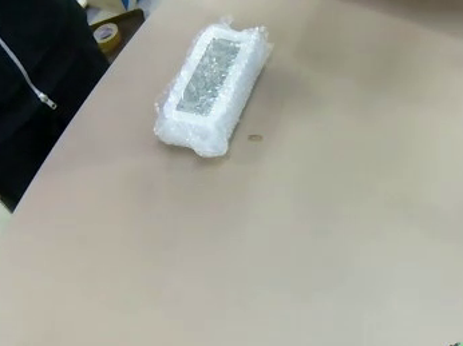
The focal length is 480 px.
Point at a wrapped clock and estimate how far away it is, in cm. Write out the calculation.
Pixel: (213, 84)
Opposite edges: (179, 71), (248, 101)
Span in pixels = sqrt((248 - 179)**2 + (101 - 71)**2) = 75 px
Physical span ~ 8.7 cm
Distance = focal length * physical span / span in pixels = 480 * 8.7 / 75 = 55.7 cm
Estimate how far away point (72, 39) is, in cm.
64.0
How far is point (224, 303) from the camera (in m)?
0.483
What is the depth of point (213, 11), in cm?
62.5
